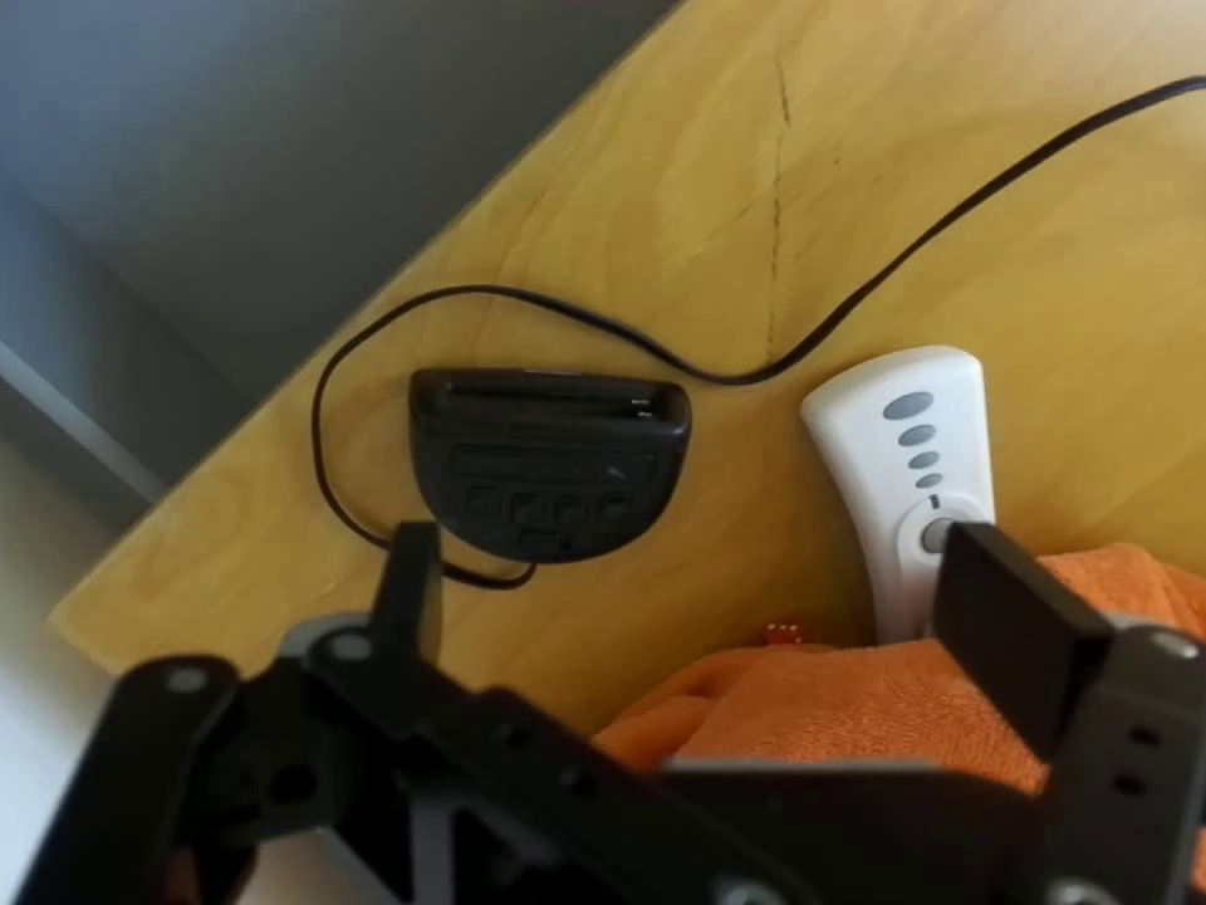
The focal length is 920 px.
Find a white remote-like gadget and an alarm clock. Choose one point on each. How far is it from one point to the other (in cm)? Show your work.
White remote-like gadget: at (902, 441), depth ~ 32.4 cm
Alarm clock: at (550, 458), depth ~ 31.1 cm
Offset in the image plane ~ 12.4 cm
Depth offset = 32.4 - 31.1 = 1.3 cm
Distance = sqrt(offset in the image plane**2 + depth offset**2) = sqrt(12.4**2 + 1.3**2) = 12.5 cm
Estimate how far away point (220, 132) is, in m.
0.520
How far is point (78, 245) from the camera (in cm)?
52.9
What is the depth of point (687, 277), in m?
0.333
